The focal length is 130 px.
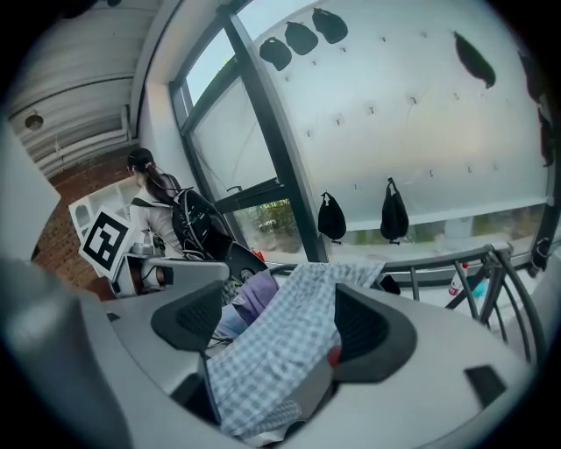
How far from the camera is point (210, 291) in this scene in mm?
68

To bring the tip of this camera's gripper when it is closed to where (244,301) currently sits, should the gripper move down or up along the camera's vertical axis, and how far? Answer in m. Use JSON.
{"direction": "down", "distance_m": 0.205}

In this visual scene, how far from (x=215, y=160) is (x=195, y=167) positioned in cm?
28.0

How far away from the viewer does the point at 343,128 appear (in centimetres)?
47.4

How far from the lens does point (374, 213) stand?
55.6 cm

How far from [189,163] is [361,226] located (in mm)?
1455

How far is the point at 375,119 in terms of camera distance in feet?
1.261

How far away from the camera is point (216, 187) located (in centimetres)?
106.0

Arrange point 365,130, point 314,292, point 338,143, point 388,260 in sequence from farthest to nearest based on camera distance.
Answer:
point 388,260 > point 338,143 > point 365,130 > point 314,292

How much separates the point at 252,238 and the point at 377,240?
3.402 feet

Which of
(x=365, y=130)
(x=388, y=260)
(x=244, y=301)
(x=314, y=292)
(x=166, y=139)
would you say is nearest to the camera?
(x=314, y=292)

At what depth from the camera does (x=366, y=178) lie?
1.690 ft

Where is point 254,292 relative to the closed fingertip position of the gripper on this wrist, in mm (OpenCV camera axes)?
(-71, 187, 293)

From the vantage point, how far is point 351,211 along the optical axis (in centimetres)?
61.8

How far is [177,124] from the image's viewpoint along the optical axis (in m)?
0.914

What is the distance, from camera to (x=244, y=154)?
751 mm

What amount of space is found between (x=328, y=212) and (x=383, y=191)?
28.5cm

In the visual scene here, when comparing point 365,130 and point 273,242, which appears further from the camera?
point 273,242

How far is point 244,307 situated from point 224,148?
0.944m

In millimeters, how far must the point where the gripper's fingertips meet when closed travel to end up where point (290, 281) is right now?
305

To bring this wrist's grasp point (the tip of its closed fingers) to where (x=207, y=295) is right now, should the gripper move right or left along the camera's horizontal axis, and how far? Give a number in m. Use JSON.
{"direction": "left", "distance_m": 0.033}

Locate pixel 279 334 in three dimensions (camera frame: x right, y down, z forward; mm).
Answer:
(2, 241, 225)

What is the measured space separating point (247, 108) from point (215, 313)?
87.7 centimetres

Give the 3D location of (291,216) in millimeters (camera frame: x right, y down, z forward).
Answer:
(81, -25, 804)

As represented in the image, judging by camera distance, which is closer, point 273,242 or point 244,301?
point 244,301

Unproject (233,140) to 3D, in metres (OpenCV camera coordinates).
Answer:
(-0.289, -0.514, 0.752)
